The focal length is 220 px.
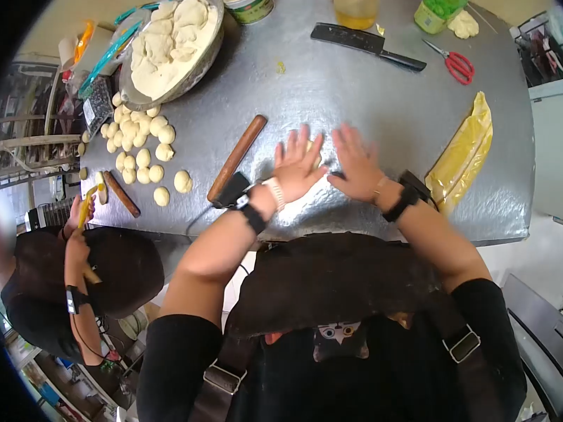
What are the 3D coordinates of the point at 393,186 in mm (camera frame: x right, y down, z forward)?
(189, -42, 334)

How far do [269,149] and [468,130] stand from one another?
0.474 m

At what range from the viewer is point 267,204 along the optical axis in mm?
365

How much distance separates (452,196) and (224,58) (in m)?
0.641

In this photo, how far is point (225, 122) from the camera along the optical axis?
480mm

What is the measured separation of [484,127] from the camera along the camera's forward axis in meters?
0.312

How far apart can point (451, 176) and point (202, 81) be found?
0.642 metres

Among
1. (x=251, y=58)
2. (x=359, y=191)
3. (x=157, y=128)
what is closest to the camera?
(x=359, y=191)

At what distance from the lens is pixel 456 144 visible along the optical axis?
0.350 metres

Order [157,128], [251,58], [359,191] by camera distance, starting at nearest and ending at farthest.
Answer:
[359,191] < [251,58] < [157,128]

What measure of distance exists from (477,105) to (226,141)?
64.3cm

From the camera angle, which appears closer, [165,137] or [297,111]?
[297,111]

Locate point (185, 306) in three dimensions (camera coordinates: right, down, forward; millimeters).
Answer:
(-137, 132, 261)

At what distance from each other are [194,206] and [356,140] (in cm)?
42.9

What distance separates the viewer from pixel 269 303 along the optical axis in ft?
0.679

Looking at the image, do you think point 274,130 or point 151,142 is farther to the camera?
point 151,142

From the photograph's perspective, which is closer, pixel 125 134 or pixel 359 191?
pixel 359 191

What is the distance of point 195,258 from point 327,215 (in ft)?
0.985

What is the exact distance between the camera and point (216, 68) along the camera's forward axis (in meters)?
0.452

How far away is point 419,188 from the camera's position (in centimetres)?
33.7

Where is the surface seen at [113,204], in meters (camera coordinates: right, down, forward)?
(-0.652, -0.023, 0.654)

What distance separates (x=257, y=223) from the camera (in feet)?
1.231

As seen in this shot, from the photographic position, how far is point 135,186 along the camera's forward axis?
1.947 ft
